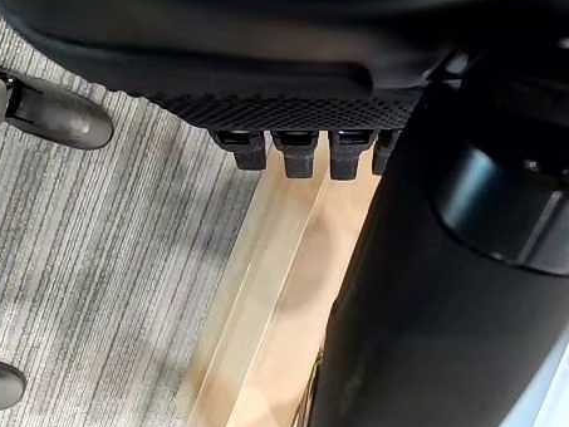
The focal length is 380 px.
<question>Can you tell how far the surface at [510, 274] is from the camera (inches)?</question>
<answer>It's about 2 inches away.</answer>
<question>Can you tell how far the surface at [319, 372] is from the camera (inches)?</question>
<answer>It's about 4 inches away.</answer>
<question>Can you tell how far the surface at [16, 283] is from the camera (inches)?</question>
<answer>It's about 21 inches away.</answer>
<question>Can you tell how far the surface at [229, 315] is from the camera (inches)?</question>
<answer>It's about 23 inches away.</answer>
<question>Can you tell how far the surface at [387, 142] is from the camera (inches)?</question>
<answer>It's about 6 inches away.</answer>
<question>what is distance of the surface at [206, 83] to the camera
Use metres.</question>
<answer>Around 0.07 metres.</answer>
